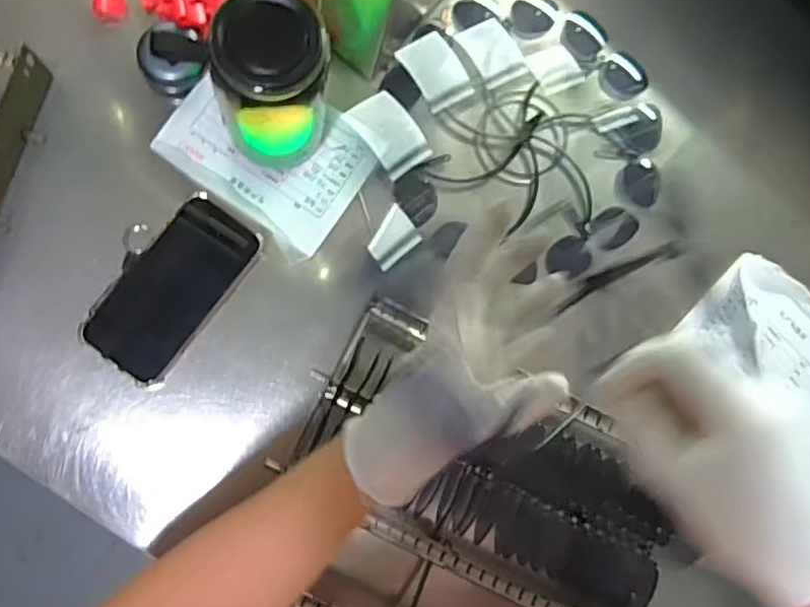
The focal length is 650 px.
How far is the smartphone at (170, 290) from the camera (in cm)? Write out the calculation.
Edges: (230, 213), (112, 363)
Actual size across the view ≈ 16.7 cm
Size in the image = √((230 - 112)² + (363 - 213)²) = 191 px
Distance = focal length · actual size / size in the image = 650 · 16.7 / 191 = 56.8 cm
